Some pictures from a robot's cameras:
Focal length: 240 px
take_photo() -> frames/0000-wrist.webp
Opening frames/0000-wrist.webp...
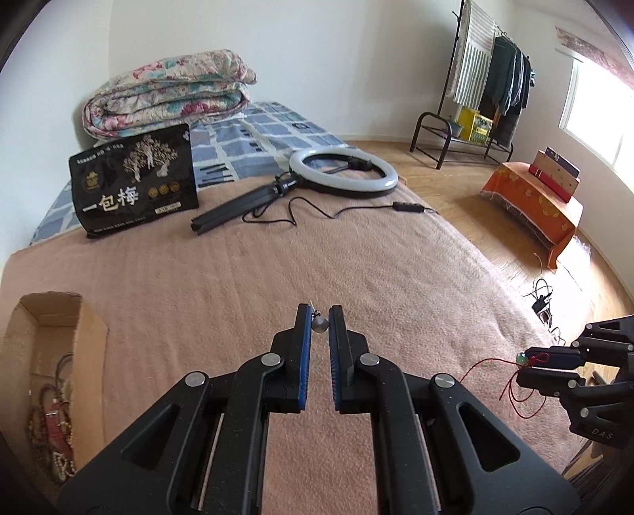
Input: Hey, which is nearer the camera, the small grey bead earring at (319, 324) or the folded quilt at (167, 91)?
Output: The small grey bead earring
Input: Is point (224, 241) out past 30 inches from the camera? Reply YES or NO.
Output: NO
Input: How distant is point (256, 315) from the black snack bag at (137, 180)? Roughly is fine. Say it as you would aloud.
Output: Twelve inches
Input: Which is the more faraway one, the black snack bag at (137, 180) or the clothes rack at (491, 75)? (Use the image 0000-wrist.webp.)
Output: The clothes rack
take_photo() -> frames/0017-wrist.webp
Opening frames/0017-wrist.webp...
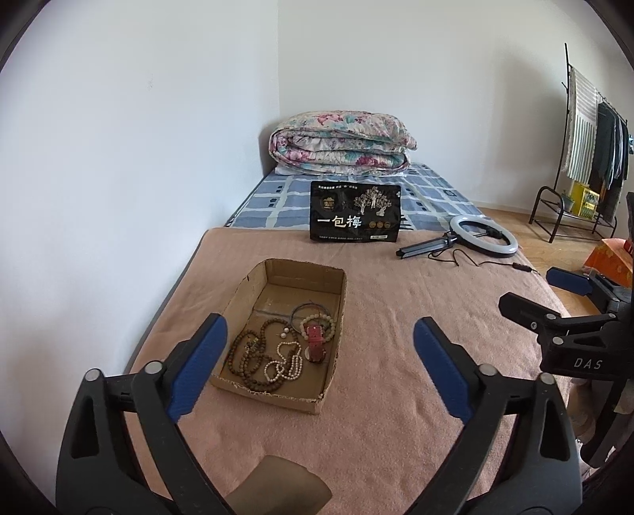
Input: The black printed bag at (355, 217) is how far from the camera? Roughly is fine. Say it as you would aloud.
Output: Twenty-four inches
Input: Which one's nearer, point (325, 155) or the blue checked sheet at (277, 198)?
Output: The blue checked sheet at (277, 198)
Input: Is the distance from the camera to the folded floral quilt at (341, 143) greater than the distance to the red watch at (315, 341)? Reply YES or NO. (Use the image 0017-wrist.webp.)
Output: YES
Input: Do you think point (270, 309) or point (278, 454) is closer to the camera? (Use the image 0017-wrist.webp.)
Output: Point (278, 454)
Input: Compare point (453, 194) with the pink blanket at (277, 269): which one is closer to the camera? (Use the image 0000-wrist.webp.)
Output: The pink blanket at (277, 269)
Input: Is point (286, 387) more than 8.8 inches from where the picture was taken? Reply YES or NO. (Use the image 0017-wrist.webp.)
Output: YES
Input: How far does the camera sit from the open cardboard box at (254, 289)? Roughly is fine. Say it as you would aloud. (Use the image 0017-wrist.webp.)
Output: Seventeen inches
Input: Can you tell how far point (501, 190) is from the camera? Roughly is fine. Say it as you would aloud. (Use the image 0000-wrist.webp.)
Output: Forty-nine inches
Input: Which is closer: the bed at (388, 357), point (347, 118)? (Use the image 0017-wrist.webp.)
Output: The bed at (388, 357)
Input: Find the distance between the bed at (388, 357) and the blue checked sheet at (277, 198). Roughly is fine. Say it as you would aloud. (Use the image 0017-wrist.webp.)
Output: Thirty inches
